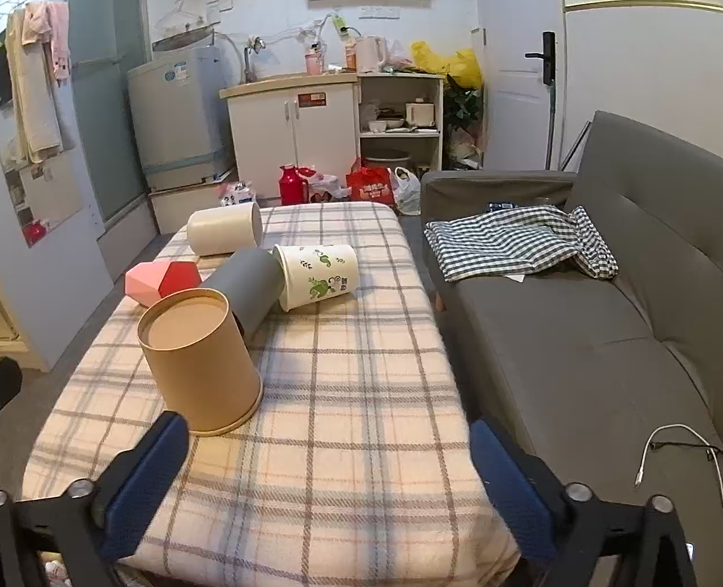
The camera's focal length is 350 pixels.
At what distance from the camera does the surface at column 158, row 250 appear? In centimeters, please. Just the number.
173
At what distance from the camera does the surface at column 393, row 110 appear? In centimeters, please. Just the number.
192
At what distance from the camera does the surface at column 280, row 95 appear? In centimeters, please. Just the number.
163
